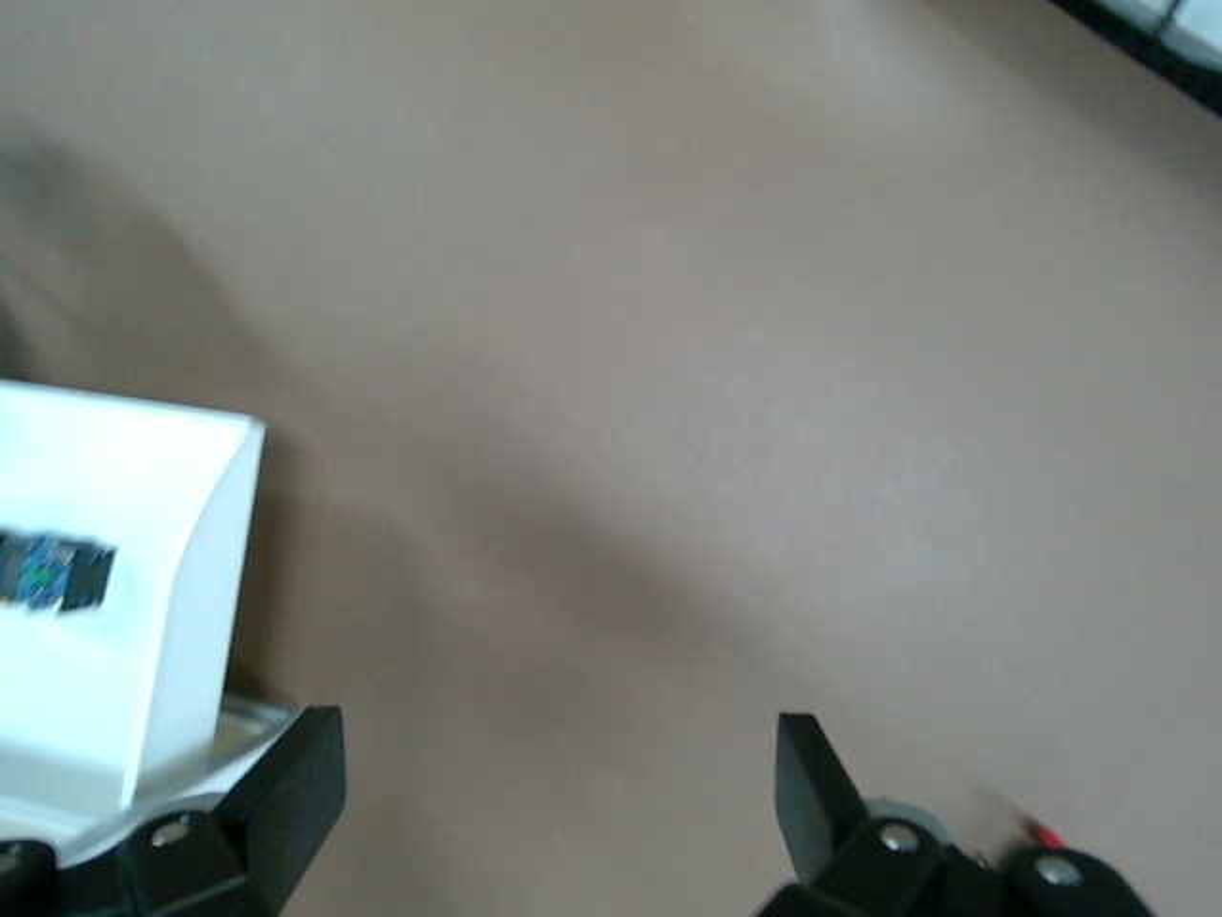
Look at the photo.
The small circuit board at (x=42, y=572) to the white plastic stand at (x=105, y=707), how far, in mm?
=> 81 millimeters
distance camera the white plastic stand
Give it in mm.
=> 395 millimeters
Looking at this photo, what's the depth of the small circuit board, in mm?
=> 398 millimeters
